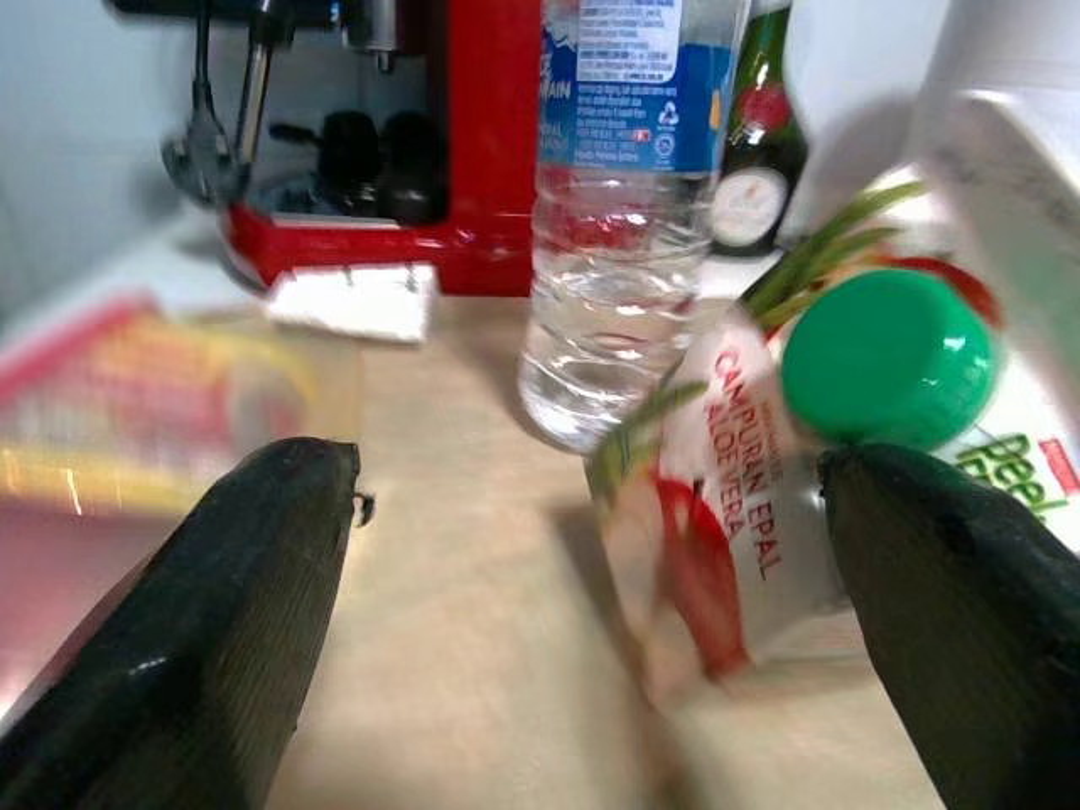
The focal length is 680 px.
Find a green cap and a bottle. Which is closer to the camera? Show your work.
Green cap: at (890, 361), depth ≈ 10.1 cm
Bottle: at (766, 144), depth ≈ 50.3 cm
Comparison: 10.1 < 50.3
Answer: green cap
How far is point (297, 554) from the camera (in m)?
0.076
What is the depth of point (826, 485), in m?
0.103
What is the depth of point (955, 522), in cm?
7.1
